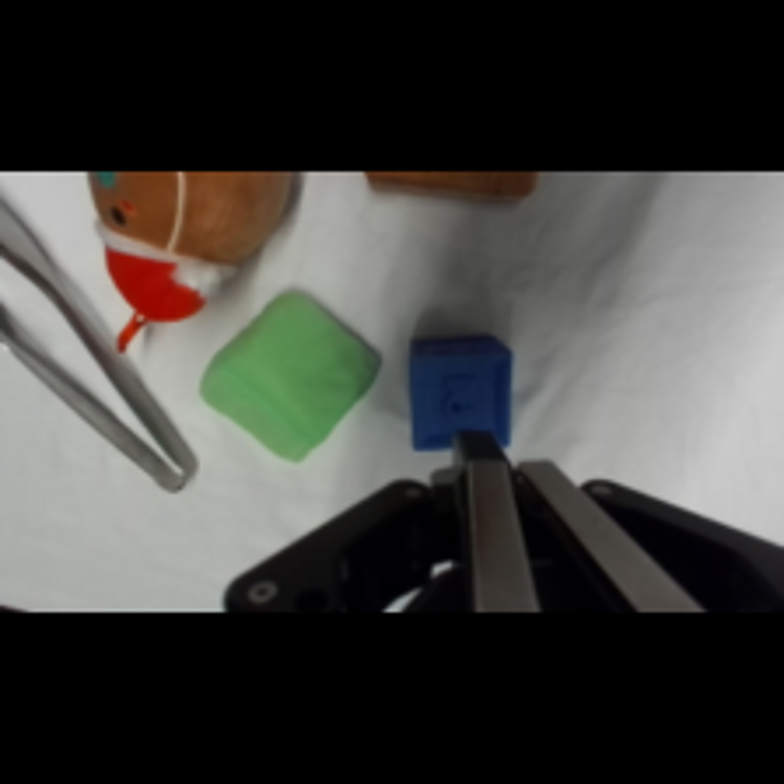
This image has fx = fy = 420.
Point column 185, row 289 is 0.065m above the table.
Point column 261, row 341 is 0.041m above the table.
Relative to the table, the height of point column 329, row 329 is 0.019m.
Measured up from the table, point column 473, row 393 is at 0.051m.
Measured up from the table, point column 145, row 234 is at 0.067m.
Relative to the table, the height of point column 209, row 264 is 0.058m.
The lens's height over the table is 0.278m.
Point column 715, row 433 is 0.000m above the table.
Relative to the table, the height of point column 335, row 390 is 0.034m.
